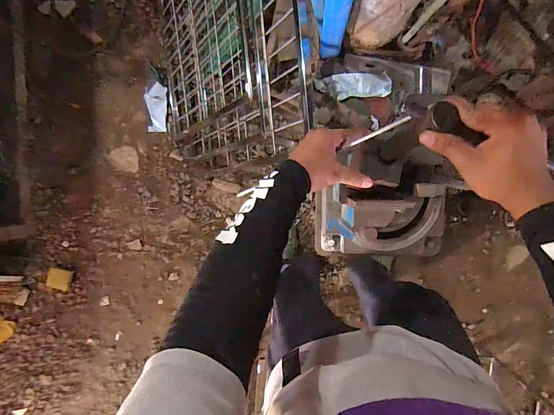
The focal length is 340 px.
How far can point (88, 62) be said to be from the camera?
4.310ft

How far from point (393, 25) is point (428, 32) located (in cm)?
6.8

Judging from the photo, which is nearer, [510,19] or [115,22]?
[510,19]

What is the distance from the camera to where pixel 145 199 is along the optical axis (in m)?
1.361

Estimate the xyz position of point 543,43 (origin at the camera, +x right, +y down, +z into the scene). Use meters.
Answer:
(0.942, -0.580, 1.129)

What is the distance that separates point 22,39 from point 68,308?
3.220 feet

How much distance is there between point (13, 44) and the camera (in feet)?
4.153

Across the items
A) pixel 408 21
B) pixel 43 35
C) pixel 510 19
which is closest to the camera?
pixel 408 21

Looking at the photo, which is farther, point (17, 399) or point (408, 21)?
point (17, 399)

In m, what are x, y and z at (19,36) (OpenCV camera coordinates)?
(-0.894, -0.599, 1.270)

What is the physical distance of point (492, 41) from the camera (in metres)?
1.165

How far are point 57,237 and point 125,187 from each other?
32.3cm

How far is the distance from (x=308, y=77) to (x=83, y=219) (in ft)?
3.628

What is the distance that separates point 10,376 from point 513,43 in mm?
2159

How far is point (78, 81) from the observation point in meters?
1.326

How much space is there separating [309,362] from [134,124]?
3.794ft

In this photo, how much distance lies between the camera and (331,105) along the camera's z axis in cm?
72.2

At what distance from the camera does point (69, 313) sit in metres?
1.365

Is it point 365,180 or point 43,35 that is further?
point 43,35

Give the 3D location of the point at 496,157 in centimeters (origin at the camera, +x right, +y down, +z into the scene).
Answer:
(22.6, -5.2, 33.2)

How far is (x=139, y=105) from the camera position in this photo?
134.1cm

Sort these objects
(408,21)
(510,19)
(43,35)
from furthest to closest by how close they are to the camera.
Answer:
(43,35) → (510,19) → (408,21)

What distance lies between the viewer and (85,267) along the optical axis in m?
1.361
